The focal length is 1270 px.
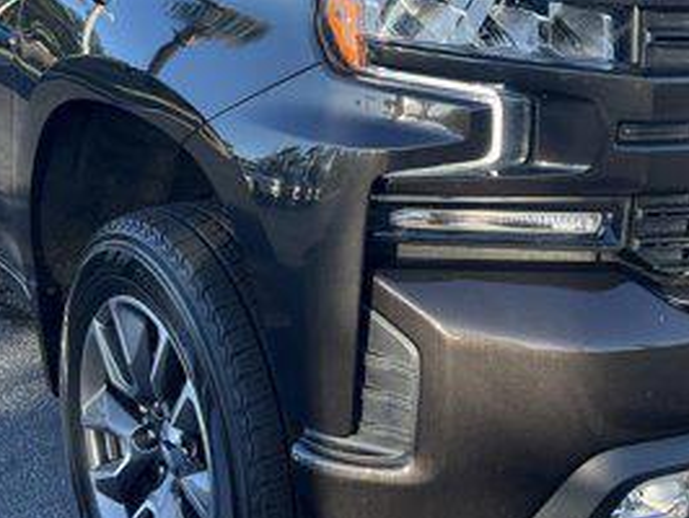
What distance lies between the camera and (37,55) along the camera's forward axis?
2.57 metres

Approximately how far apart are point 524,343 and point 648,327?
7.3 inches

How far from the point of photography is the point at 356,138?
179cm

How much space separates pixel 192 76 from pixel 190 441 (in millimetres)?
653

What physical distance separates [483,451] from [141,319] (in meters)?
0.80

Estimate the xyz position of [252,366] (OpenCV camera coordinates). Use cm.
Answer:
(-14, 16, 200)

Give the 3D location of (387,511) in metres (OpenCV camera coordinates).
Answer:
(0.06, 0.36, 1.86)

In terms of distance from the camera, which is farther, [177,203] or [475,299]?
[177,203]

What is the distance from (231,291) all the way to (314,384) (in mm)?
261

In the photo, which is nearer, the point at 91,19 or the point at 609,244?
the point at 609,244

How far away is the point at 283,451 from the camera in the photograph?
1988 mm

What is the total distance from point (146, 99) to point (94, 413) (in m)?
0.72

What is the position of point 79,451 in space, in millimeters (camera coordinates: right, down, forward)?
(-537, 387, 2662)

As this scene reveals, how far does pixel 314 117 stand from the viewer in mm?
1841

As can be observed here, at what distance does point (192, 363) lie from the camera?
2.10 metres

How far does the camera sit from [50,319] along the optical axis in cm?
292

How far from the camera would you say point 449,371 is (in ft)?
5.77

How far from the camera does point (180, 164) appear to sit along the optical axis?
2.47m

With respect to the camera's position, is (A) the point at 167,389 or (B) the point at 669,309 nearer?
(B) the point at 669,309

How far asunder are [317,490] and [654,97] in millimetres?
754

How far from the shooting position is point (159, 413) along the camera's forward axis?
2384mm
